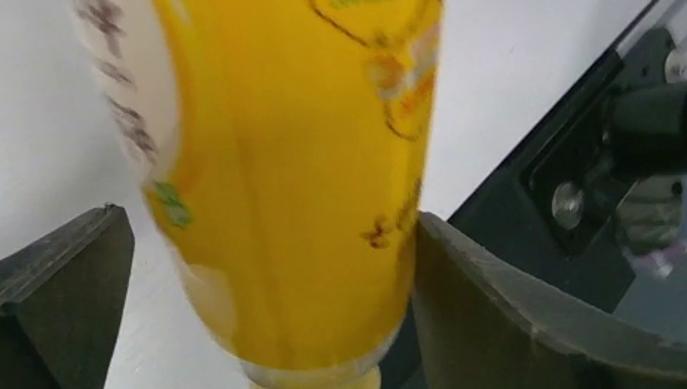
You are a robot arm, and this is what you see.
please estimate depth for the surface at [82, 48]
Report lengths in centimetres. 27.4
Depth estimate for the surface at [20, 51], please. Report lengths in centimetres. 26.0
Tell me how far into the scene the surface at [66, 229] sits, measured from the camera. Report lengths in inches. 4.8
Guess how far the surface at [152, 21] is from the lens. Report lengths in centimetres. 8.1
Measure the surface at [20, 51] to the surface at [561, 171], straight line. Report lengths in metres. 0.337
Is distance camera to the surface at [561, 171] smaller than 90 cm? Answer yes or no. Yes.
